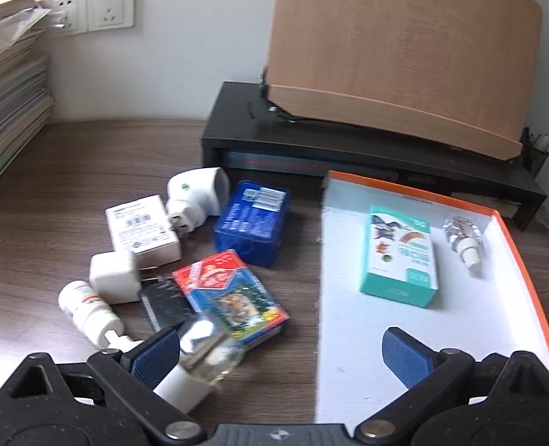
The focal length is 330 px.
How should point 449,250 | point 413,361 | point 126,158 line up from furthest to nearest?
point 126,158, point 449,250, point 413,361

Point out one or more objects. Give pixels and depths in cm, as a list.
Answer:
- tiger card pack (235, 297): 26.6 cm
- white pill bottle (88, 312): 22.1 cm
- blue box (252, 224): 31.2 cm
- white plug adapter (195, 195): 31.8 cm
- white cap (183, 388): 17.5 cm
- white charger (115, 277): 24.4 cm

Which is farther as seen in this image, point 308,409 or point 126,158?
point 126,158

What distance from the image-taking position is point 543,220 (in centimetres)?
46.1

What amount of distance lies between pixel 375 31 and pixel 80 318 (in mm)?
431

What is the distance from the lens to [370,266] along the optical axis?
28.8 cm

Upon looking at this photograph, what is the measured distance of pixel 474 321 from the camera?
0.29 m

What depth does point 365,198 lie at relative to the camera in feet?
1.24

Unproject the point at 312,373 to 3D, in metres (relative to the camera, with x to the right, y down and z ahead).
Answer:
(0.030, 0.118, 0.239)

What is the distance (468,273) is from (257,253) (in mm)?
247

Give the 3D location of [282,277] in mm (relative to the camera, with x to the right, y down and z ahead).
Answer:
(7, 52, 310)

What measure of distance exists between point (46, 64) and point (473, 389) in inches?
27.20

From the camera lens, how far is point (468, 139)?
0.39 meters

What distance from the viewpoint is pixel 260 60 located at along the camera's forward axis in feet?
1.58

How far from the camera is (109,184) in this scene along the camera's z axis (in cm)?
38.9

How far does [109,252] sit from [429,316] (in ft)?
1.08

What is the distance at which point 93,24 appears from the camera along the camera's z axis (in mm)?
412
